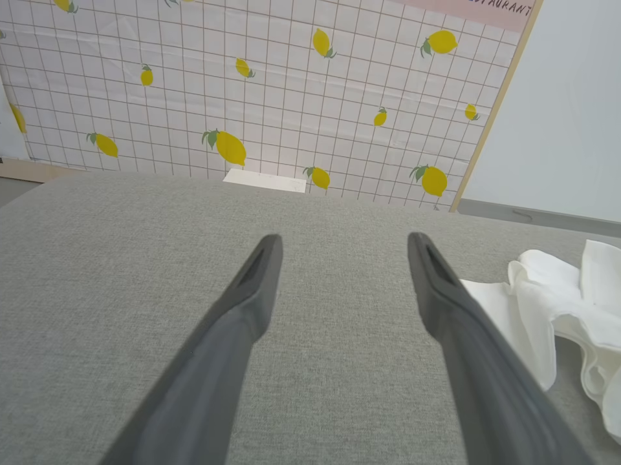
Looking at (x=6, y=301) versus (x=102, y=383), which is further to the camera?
(x=6, y=301)

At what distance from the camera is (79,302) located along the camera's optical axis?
0.777 feet

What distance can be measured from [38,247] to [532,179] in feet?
4.507

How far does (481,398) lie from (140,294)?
9.53 inches

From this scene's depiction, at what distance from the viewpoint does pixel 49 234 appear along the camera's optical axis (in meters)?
0.299

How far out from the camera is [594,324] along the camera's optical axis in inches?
9.55

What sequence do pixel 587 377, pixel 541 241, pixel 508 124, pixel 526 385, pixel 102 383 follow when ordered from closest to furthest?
1. pixel 526 385
2. pixel 102 383
3. pixel 587 377
4. pixel 541 241
5. pixel 508 124

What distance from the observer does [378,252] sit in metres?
0.324

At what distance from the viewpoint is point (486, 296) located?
0.285 meters

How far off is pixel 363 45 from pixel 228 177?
497 mm

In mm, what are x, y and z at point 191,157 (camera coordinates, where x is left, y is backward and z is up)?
(345, -937, 218)

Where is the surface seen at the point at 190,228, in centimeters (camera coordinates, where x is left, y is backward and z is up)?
(11.9, -32.5, 0.5)

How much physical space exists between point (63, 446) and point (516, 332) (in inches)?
12.04

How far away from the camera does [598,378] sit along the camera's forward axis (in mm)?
216

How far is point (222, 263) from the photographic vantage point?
0.285 m

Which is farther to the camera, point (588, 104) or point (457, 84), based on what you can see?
point (588, 104)

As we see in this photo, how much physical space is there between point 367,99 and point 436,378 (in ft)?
2.489

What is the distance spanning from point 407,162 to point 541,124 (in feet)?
1.762

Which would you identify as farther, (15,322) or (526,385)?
(15,322)

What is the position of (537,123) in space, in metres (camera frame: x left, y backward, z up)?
(-0.765, -1.011, 0.370)

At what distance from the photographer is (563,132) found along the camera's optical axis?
40.25 inches

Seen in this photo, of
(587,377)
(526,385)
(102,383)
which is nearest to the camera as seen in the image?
(526,385)

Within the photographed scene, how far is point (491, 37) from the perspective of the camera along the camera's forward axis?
723 mm
